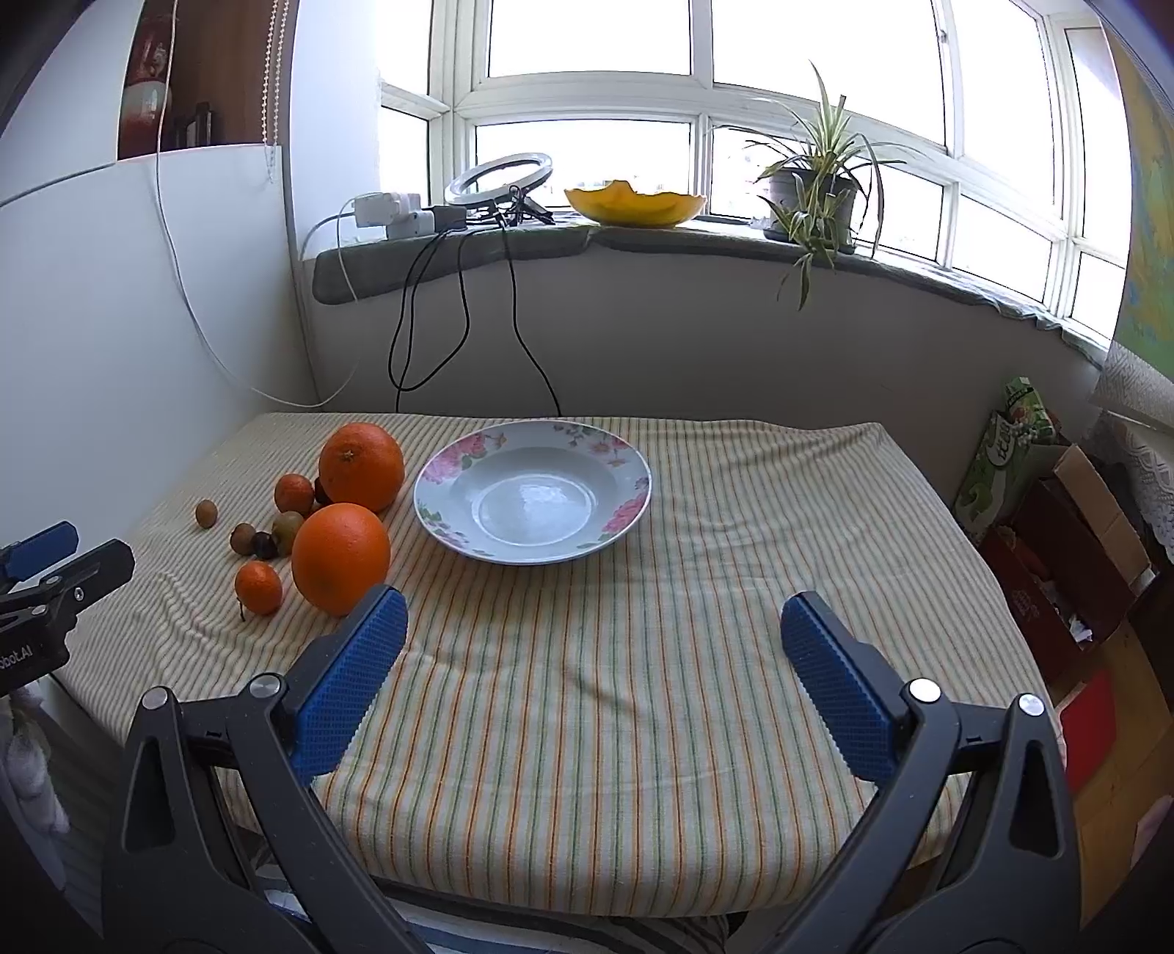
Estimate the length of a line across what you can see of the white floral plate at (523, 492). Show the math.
Physical size ~ 17.5 cm
Edge pixels: (414, 496), (650, 488)
Size in pixels = sqrt((650 - 414)**2 + (496 - 488)**2) = 236 px
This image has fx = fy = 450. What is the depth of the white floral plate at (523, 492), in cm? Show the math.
Depth = focal length * physical size / size in pixels = 450 * 17.5 / 236 = 33.4 cm
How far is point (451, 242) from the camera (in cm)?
52.5
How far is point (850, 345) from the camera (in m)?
0.554
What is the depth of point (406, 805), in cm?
15.5
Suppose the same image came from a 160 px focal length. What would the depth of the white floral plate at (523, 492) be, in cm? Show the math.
Depth = focal length * physical size / size in pixels = 160 * 17.5 / 236 = 11.9 cm
